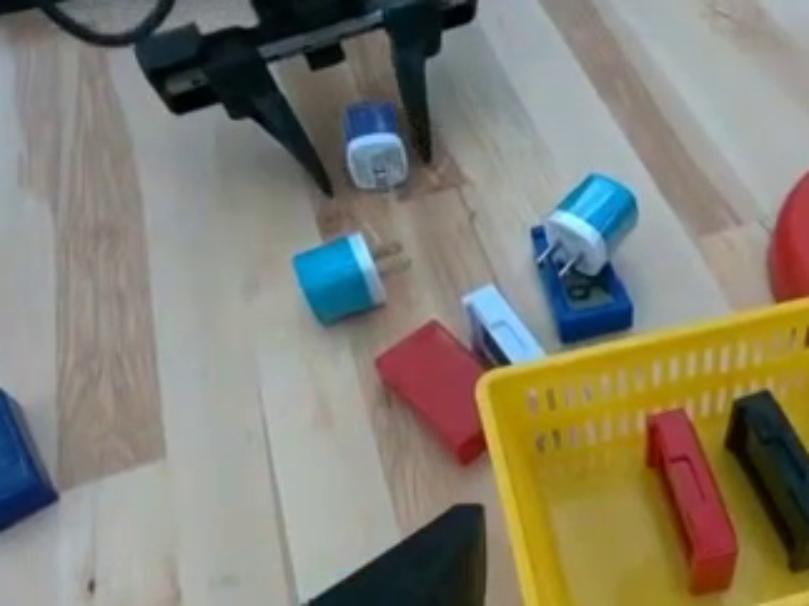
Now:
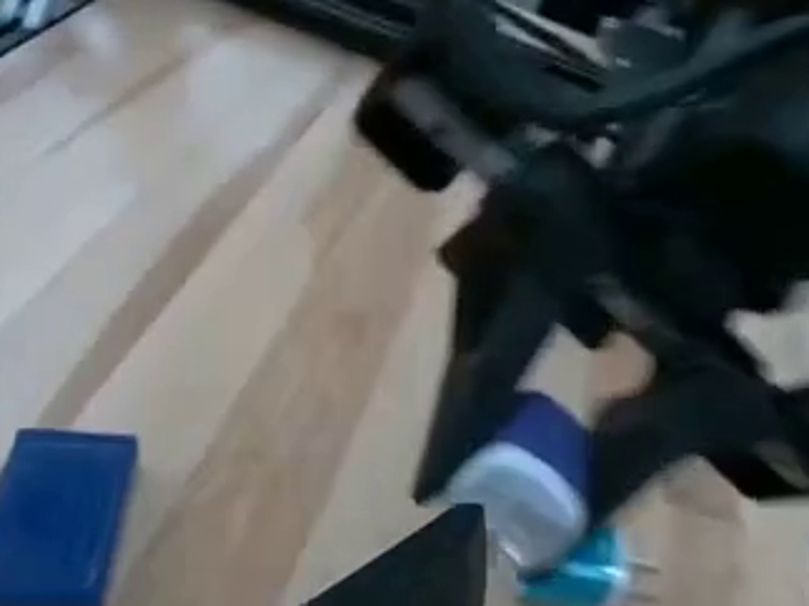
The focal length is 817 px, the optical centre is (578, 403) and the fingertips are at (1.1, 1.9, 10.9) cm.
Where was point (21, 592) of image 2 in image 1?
out of view
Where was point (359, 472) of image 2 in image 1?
[169, 320]
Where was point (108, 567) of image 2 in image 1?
[37, 464]
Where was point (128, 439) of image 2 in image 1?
out of view
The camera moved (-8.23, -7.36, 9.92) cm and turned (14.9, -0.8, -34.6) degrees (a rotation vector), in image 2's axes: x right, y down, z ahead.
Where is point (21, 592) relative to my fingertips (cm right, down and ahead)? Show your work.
Match in image 1: out of view, so can't triangulate
Depth ≈ 22.5 cm
Right of the camera ≈ -15.6 cm
Down from the camera ≈ 5.3 cm
From the fingertips = (right, down, depth) − fingertips = (-15.6, 5.3, 22.5) − (1.1, 1.9, 10.9) = (-16.7, 3.4, 11.6) cm
Would closing now pinch that exact spot? no
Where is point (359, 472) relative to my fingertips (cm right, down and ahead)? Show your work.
Match in image 1: (169, 320)
Lens distortion: small
Corrected for the turn = (169, 320) rotated by (-14.9, 0.8, 34.6) degrees = (248, 312)
Shift in y = 312 − 472 = -160 px
Pixels from centre = 312 − 403 = -91 px
Depth = (focal length × move down − pixels from centre × move ahead) / shift = (817 × (-7.36) − (-91) × 9.92) / (-160) = (-6013.12 − (-902.72)) / (-160) = -5110.4 / (-160) = 31.9 cm
Right of the camera = (x − centre x) × depth / focal length = (359 − 578) × 31.9 / 817 = -8.6 cm
Down from the camera = (y − centre y) × depth / focal length = (472 − 403) × 31.9 / 817 = 2.7 cm
From the fingertips = (right, down, depth) − fingertips = (-8.6, 2.7, 31.9) − (1.1, 1.9, 10.9) = (-9.7, 0.8, 21.0) cm
Would closing now pinch that exact spot? no
